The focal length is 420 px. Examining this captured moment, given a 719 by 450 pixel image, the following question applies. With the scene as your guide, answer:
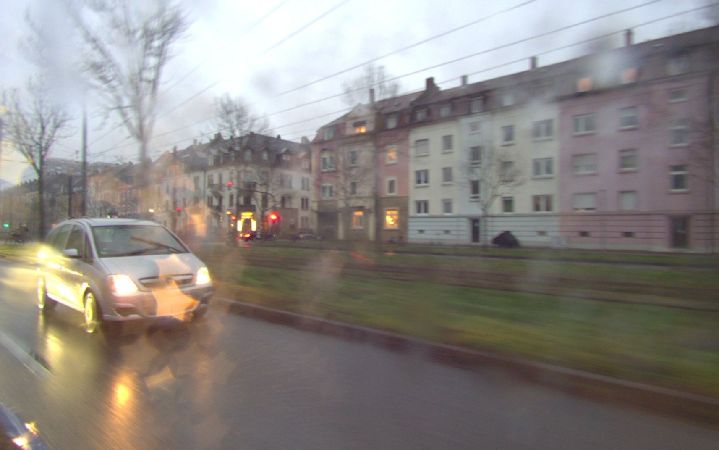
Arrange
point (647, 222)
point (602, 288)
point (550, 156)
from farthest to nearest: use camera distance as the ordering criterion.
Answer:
point (550, 156) → point (647, 222) → point (602, 288)

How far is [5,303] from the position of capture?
797 cm

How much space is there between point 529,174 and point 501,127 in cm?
495

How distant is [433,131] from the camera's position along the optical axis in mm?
42661

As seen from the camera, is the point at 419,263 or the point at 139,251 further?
the point at 419,263

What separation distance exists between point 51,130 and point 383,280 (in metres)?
18.3

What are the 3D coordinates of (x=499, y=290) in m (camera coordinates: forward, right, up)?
(8.65, 2.85, -1.29)

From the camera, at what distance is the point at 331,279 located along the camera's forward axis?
9.97 meters

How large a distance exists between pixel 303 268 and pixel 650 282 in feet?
31.0

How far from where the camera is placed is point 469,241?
39.9m

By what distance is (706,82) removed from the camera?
414 centimetres

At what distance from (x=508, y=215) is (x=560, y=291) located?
30482 millimetres

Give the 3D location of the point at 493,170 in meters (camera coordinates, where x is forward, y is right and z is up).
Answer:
(38.46, 12.24, 4.84)

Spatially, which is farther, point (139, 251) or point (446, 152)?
point (446, 152)

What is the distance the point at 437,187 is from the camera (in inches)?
1665

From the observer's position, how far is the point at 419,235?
43.6 metres

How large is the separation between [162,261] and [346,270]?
6.95m

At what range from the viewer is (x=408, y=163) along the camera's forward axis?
146 ft

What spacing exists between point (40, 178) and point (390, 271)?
19.0 meters

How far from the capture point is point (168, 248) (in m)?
7.05

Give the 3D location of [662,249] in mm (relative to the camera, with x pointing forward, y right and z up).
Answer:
(30184, 21420, -1661)

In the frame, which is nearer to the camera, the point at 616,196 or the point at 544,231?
the point at 616,196

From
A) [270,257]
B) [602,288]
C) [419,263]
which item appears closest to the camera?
[602,288]
